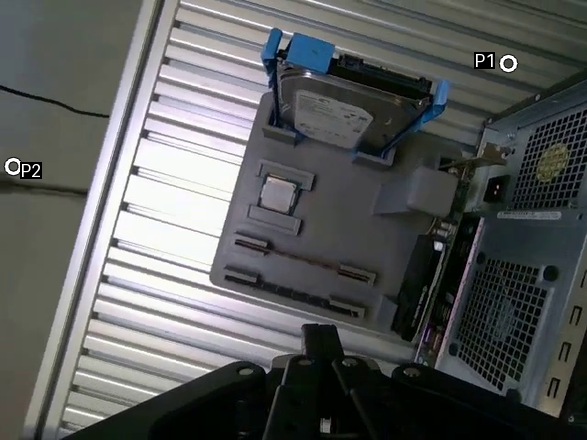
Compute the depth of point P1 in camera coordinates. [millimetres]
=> 379 mm.
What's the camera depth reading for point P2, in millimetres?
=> 1135 mm.
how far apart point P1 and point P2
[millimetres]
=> 1349 mm.
